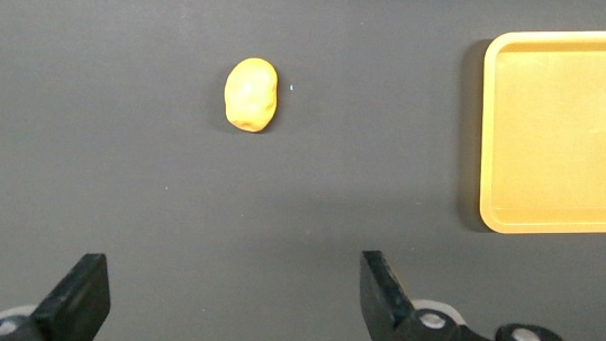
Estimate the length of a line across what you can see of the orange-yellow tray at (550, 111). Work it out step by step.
Physical size ≈ 26.0 cm
Opposite edges: (549, 33), (549, 231)
Apparent size = 231 - 33 = 198 px
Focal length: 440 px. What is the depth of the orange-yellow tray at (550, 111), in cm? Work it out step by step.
Depth = focal length · physical size / apparent size = 440 · 26.0 / 198 = 57.8 cm
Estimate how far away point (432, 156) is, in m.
0.59
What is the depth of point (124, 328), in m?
0.62
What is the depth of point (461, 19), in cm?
57.9
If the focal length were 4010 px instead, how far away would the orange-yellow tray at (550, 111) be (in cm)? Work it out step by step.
Depth = focal length · physical size / apparent size = 4010 · 26.0 / 198 = 526.6 cm
